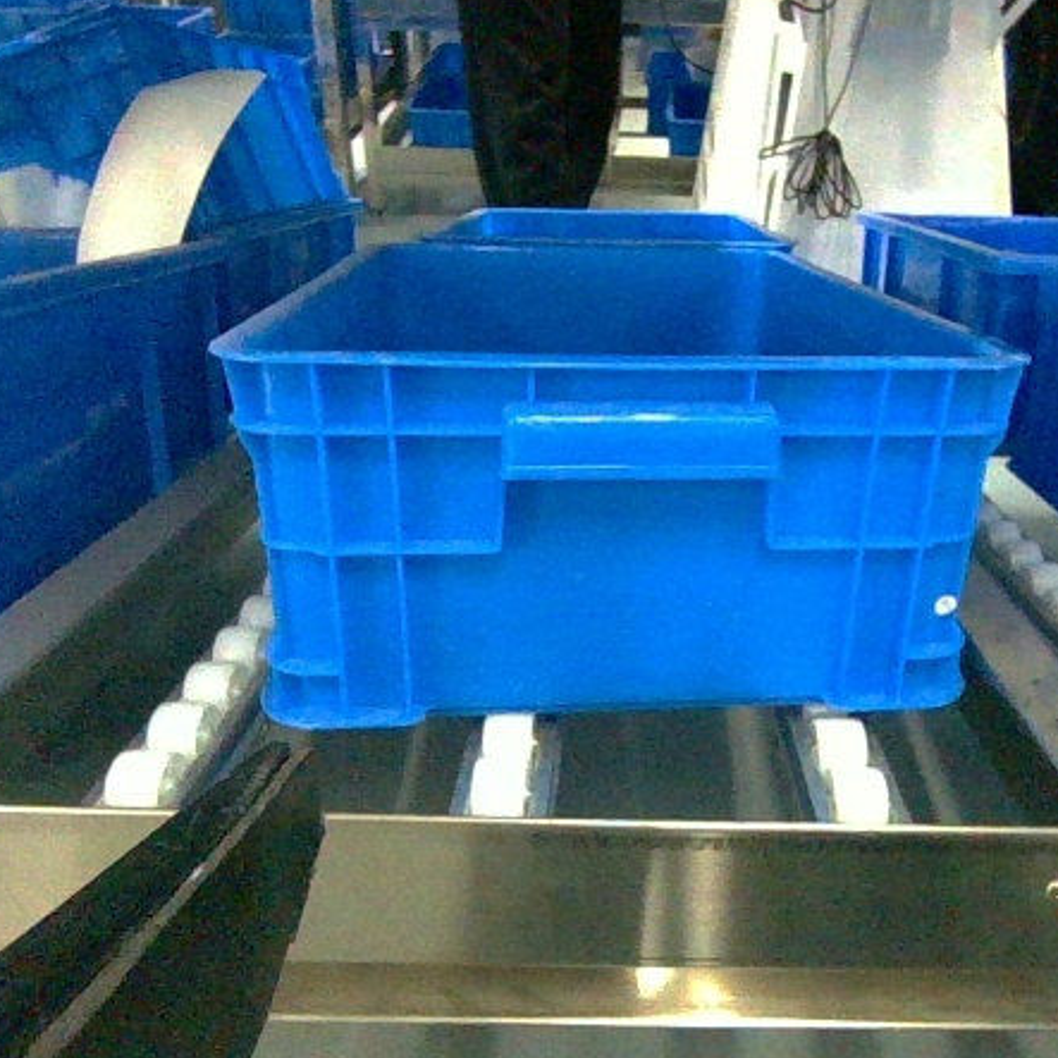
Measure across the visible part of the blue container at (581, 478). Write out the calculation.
Real size: about 29.3 cm
Edge pixels: (259, 490), (984, 465)
Apparent size = sqrt((984 - 259)^2 + (490 - 465)^2) = 725 px
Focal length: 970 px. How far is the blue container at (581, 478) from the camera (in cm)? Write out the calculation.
Distance from the camera = focal length * real size / apparent size = 970 * 29.3 / 725 = 39.2 cm
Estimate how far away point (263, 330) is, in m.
0.396
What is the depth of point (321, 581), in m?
0.388
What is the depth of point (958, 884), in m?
0.345
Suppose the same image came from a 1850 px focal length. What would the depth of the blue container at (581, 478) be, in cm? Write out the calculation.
Distance from the camera = focal length * real size / apparent size = 1850 * 29.3 / 725 = 74.8 cm
